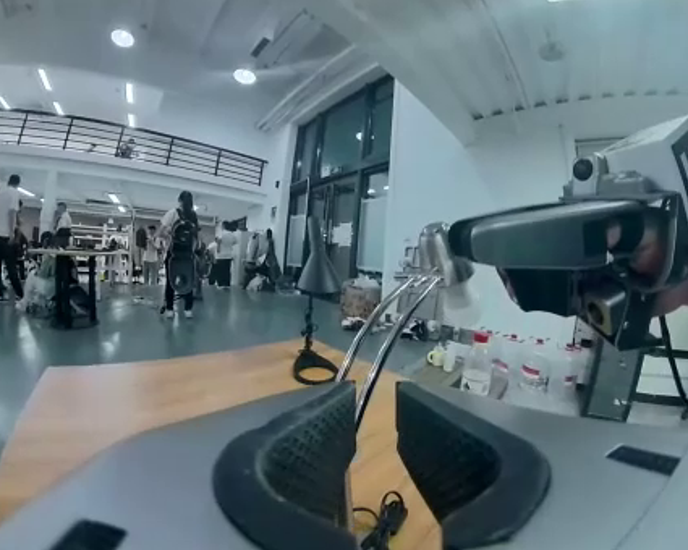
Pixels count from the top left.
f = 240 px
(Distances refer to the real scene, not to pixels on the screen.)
Could you work out the distance between the point at (492, 178) and the point at (170, 398)? Answer: 3.07 m
Check whether the point at (170, 398) lies at a greater depth than the point at (510, 160). (Y/N) Answer: N
From the camera's point of view, is the point at (492, 178) or the point at (350, 57) farther away? Answer: the point at (350, 57)
The point at (172, 262) or the point at (481, 99), which one's closer? Answer: the point at (481, 99)
If I drew a straight line from the point at (481, 99) to the point at (350, 57), how long would it be? Answer: 2.77 m
So how far is the point at (510, 160) from the point at (476, 167)? Answer: 0.40 m
